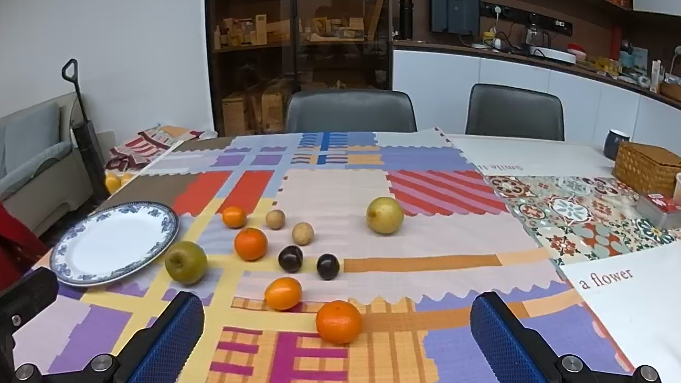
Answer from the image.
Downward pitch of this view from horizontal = 26 deg
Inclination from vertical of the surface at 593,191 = 90 deg
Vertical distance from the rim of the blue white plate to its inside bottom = 11 millimetres
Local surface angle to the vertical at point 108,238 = 88 deg
